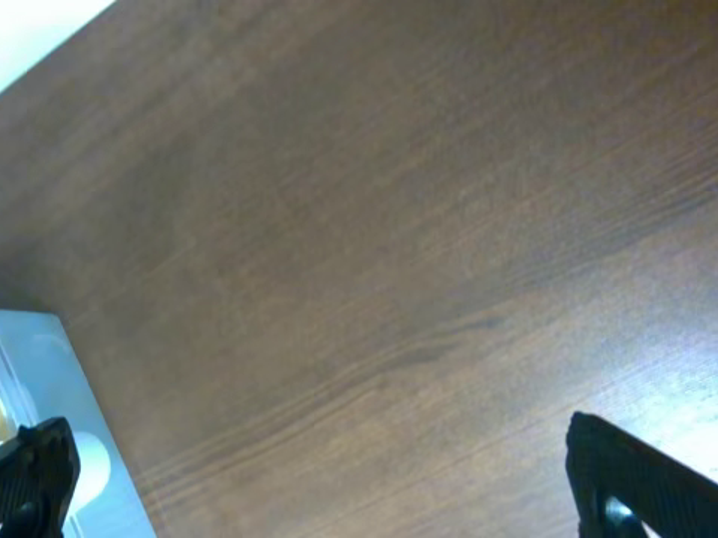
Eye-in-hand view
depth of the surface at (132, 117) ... 42 centimeters
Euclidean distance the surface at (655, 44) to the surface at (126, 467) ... 53 centimeters
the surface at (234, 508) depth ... 38 centimeters
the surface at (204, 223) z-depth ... 40 centimeters
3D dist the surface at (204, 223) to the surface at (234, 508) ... 23 centimeters
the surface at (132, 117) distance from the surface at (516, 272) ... 35 centimeters
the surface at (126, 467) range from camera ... 39 centimeters
